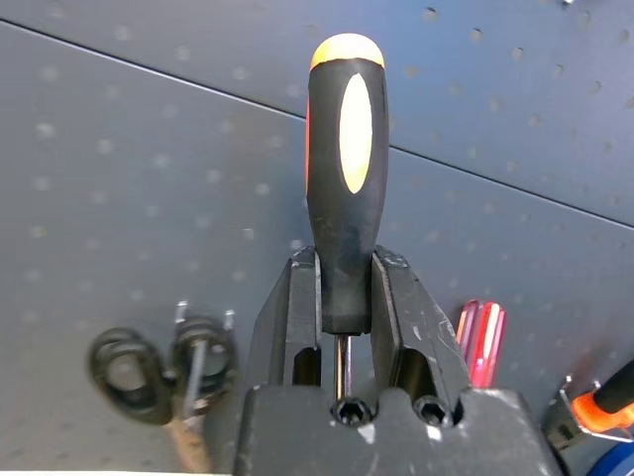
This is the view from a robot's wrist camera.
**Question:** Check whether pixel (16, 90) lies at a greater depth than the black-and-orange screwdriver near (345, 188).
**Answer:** yes

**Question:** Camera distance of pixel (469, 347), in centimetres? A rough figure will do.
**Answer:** approximately 21 cm

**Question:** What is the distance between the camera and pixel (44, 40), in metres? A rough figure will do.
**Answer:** approximately 0.16 m

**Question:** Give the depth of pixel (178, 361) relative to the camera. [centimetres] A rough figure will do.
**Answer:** approximately 18 cm

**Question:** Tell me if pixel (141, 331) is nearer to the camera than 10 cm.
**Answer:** no

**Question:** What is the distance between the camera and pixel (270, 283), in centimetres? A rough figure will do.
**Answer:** approximately 21 cm

